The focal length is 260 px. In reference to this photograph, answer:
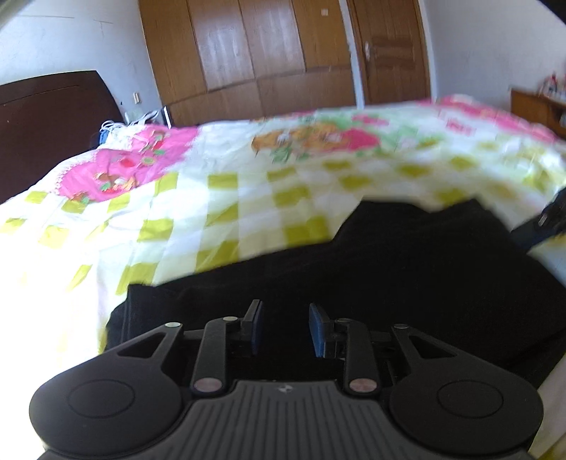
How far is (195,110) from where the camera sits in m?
2.039

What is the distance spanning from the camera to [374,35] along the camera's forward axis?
211.7 centimetres

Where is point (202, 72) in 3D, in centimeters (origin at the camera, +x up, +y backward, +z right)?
(147.5, -184.1, -70.5)

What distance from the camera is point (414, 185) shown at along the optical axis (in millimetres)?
368

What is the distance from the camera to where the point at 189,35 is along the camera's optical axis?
1.626 metres

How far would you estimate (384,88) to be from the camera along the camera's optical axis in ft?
8.191

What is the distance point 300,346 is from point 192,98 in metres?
2.398

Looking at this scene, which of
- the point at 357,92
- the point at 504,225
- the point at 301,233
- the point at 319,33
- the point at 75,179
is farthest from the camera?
the point at 357,92

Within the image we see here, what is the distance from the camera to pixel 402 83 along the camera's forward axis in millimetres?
2457

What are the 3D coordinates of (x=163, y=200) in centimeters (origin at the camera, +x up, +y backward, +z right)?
(7.7, -43.7, -21.9)

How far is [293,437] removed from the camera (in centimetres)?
4.2

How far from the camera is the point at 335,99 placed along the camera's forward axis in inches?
82.28

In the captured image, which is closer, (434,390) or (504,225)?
(434,390)

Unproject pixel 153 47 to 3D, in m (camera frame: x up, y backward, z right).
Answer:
(1.734, -1.632, -1.160)

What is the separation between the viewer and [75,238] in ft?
1.161

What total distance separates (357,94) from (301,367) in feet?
8.763

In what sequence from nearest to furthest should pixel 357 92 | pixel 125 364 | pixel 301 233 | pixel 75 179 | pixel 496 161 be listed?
pixel 125 364
pixel 301 233
pixel 496 161
pixel 75 179
pixel 357 92

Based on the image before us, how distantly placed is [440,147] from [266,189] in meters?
0.383

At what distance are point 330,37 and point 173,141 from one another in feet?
5.871

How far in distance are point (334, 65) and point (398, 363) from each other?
2.466 m

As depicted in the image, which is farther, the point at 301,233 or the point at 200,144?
the point at 200,144

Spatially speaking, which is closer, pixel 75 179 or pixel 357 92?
pixel 75 179

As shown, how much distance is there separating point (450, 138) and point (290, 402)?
73.2 cm
